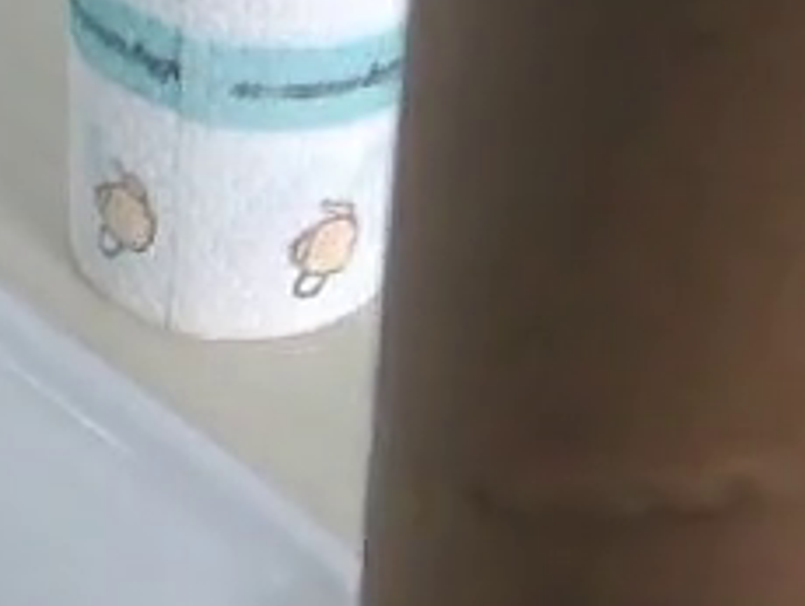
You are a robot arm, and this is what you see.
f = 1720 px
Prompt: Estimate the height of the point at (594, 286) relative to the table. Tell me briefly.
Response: The point at (594, 286) is 212 millimeters above the table.

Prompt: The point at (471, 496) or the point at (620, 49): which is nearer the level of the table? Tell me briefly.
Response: The one that's lower is the point at (471, 496).

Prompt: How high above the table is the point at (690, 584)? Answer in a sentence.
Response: Measured up from the table, the point at (690, 584) is at 192 millimeters.

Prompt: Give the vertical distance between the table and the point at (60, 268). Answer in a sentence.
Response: Measured up from the table, the point at (60, 268) is at 0 millimeters.

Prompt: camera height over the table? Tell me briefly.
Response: The lens's height over the table is 274 millimeters.

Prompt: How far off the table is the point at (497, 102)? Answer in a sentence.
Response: Relative to the table, the height of the point at (497, 102) is 220 millimeters.

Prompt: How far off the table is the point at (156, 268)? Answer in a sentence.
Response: Measured up from the table, the point at (156, 268) is at 17 millimeters.

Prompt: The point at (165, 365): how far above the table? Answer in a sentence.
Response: Relative to the table, the height of the point at (165, 365) is 0 millimeters.

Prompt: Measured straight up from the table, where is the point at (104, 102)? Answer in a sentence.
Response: Relative to the table, the height of the point at (104, 102) is 53 millimeters.

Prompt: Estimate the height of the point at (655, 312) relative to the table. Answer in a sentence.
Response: Relative to the table, the height of the point at (655, 312) is 212 millimeters.

